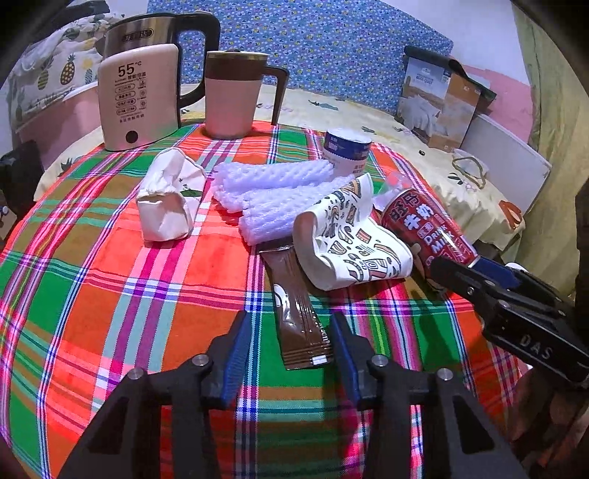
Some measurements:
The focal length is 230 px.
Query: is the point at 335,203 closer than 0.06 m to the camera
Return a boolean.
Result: false
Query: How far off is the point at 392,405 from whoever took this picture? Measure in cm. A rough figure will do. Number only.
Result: 5
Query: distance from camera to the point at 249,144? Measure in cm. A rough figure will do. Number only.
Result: 28
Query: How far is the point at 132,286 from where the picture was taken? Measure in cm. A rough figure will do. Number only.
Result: 12
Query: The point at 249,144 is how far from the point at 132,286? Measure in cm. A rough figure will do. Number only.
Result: 24
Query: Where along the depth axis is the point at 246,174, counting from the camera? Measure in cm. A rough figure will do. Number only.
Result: 16
